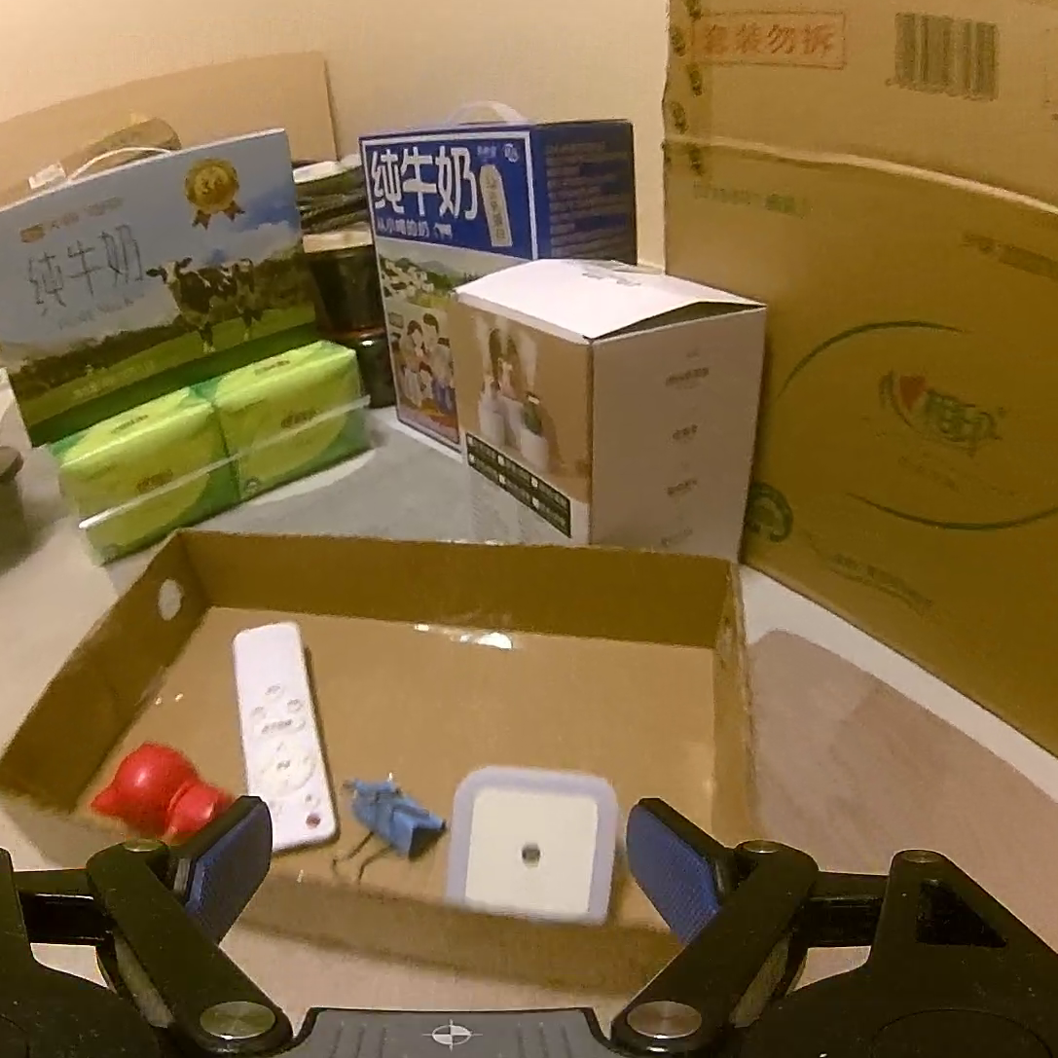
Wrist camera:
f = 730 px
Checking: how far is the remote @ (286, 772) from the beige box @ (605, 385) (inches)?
9.4
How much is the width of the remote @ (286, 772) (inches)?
1.6
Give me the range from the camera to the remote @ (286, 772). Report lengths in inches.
13.5
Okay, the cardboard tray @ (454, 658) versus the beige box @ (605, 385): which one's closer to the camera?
beige box
